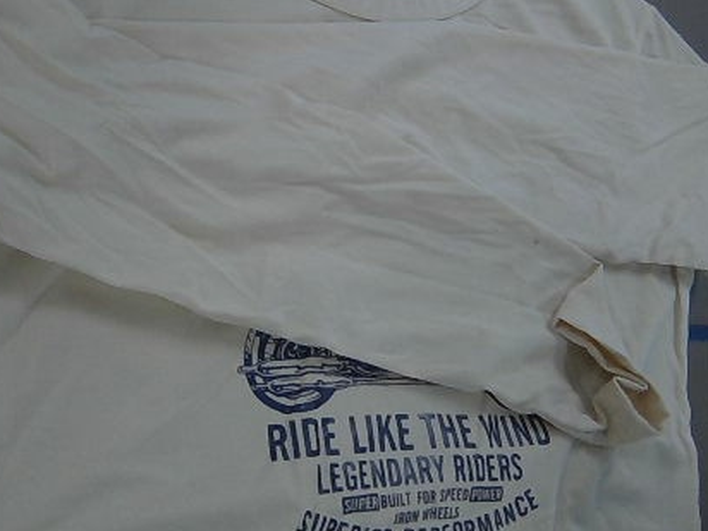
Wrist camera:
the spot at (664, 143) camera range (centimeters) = 51.3
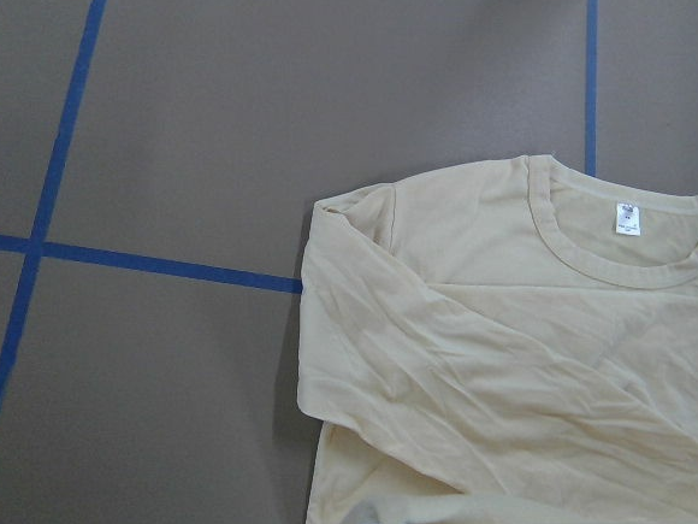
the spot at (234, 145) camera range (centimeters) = 40.2
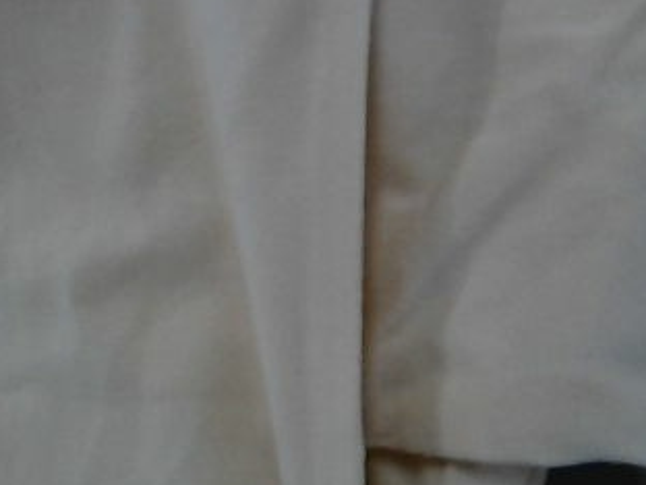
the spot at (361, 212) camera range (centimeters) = 15.9
